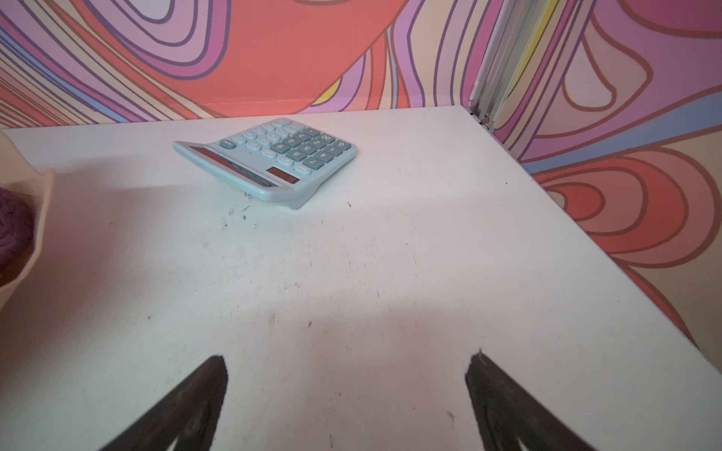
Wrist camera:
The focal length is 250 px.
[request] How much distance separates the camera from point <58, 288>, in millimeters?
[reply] 181 millimeters
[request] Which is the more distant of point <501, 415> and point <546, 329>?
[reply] point <546, 329>
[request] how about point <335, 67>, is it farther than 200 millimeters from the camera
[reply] yes
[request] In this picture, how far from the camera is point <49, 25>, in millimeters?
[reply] 290 millimeters
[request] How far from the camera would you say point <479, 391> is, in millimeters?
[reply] 88 millimeters
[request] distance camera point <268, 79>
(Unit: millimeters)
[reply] 357 millimeters
